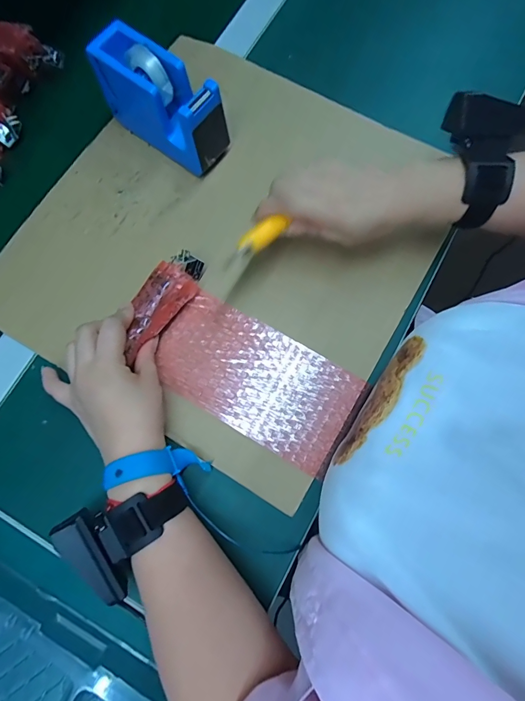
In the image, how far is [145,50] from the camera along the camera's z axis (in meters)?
0.335

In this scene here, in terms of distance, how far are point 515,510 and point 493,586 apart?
31mm

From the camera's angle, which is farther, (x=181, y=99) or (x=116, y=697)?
(x=181, y=99)

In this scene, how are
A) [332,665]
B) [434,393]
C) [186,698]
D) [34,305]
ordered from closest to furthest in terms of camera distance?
[332,665] < [434,393] < [186,698] < [34,305]

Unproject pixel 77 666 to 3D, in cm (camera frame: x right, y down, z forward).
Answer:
(-13.8, 23.5, 28.0)

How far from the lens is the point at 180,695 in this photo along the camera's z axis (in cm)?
24.1

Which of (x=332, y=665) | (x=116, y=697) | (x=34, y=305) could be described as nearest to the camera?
(x=332, y=665)

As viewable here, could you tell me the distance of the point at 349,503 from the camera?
209mm

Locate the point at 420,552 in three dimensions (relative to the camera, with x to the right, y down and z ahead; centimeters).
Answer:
(7.2, 9.2, 17.2)

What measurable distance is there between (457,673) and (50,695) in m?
0.322

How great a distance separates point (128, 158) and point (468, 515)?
0.440 meters

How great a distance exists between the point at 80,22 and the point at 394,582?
244.9 centimetres

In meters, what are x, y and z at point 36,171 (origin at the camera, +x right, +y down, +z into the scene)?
(-0.275, -0.218, 0.457)

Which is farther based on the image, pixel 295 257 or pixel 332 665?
pixel 295 257

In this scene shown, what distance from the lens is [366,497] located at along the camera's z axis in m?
0.204

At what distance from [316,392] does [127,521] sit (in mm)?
184

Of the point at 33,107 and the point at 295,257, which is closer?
the point at 295,257

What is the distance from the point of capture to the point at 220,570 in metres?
0.288

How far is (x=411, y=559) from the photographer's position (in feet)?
0.567

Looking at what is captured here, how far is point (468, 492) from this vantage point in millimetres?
172

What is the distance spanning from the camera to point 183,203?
39.4 cm

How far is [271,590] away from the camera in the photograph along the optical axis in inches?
11.70

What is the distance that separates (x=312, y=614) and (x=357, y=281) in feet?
0.921
